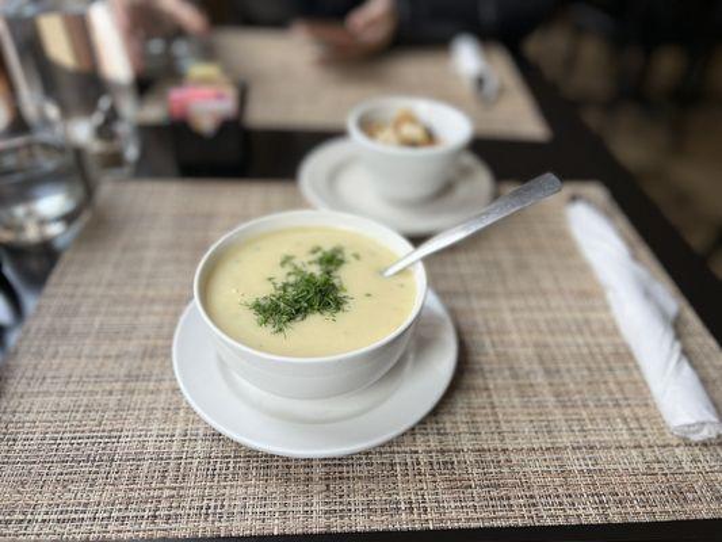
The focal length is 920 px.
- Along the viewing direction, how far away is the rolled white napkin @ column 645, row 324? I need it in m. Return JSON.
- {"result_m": 0.524}
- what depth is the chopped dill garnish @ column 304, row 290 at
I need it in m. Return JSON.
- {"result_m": 0.468}
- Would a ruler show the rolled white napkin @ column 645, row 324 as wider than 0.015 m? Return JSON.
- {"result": true}
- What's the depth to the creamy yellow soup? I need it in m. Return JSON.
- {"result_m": 0.457}
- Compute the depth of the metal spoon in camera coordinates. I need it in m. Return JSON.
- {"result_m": 0.493}
